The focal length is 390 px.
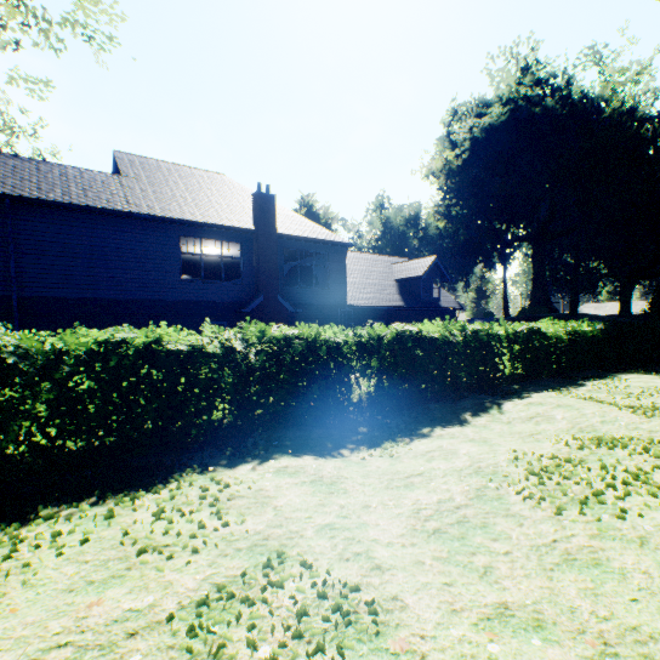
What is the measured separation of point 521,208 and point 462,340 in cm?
4173

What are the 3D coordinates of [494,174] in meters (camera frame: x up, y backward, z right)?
(17.32, -43.72, 18.49)

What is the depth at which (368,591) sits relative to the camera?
3.31 m

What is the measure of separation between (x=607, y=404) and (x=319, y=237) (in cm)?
1536

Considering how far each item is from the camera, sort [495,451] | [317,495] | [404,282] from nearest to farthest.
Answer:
1. [317,495]
2. [495,451]
3. [404,282]

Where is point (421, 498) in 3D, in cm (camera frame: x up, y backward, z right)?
(-246, -548, 134)

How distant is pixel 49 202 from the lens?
1451 cm

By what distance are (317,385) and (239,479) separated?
3823 mm

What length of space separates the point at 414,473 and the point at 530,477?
6.07 ft

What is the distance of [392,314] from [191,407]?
1792cm

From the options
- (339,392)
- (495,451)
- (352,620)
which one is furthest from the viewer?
(339,392)

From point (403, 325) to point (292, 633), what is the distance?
9392mm

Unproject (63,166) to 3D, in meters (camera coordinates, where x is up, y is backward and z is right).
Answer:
(6.80, -17.22, -11.15)

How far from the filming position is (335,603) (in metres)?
3.06

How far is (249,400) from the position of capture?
8.56 metres

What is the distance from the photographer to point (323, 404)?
9.53m

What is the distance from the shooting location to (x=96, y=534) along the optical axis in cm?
451

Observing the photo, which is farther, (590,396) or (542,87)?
(542,87)

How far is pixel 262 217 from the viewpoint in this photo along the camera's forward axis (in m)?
18.9

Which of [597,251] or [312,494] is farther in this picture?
[597,251]

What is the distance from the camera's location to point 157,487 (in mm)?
5669

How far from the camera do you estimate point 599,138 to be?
29.9 m

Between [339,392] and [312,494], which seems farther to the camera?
[339,392]
